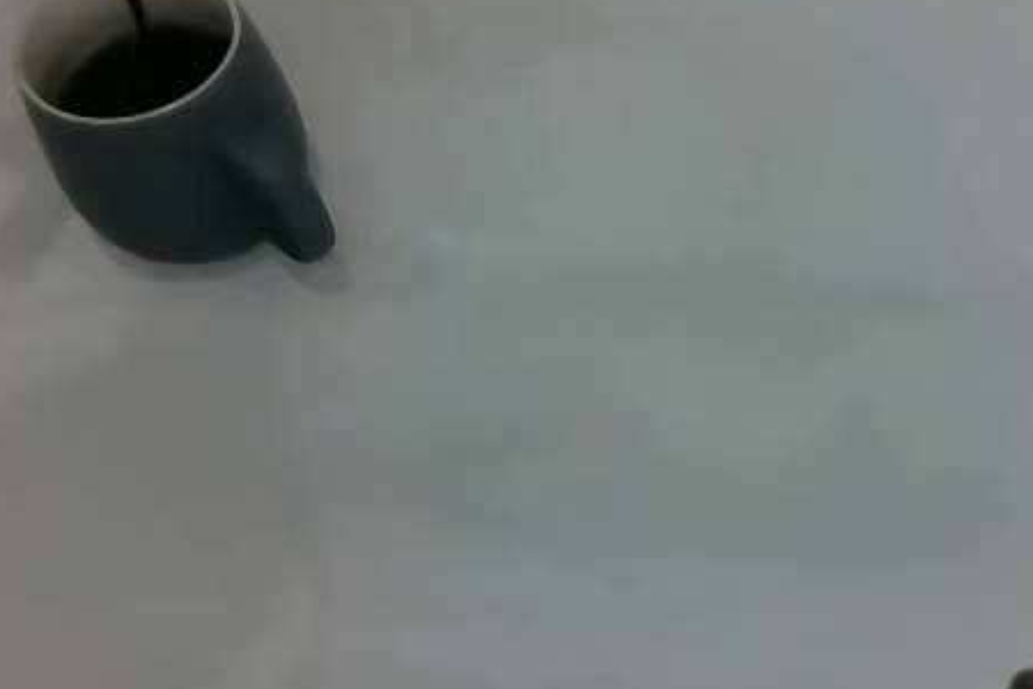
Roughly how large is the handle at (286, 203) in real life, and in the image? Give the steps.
Physical size ≈ 5.7 cm
Edges: (247, 141), (321, 257)
Size in the image = √((321 − 247)² + (257 − 141)²) = 138 px
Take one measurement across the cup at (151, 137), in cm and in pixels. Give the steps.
Physical size ≈ 9.4 cm
Edges: (59, 179), (283, 79)
Size in the image = √((283 − 59)² + (179 − 79)²) = 245 px
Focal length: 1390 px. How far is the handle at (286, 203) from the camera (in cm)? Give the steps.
Depth = focal length × physical size ÷ size in the image = 1390 × 5.7 ÷ 138 = 57.4 cm
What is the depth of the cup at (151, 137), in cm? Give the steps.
Depth = focal length × physical size ÷ size in the image = 1390 × 9.4 ÷ 245 = 53.3 cm
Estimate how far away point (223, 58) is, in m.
0.558
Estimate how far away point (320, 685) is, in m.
0.494
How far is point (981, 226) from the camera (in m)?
0.598
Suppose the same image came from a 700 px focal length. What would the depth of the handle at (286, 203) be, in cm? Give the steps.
Depth = focal length × physical size ÷ size in the image = 700 × 5.7 ÷ 138 = 28.9 cm
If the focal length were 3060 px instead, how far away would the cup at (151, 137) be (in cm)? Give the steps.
Depth = focal length × physical size ÷ size in the image = 3060 × 9.4 ÷ 245 = 117.4 cm
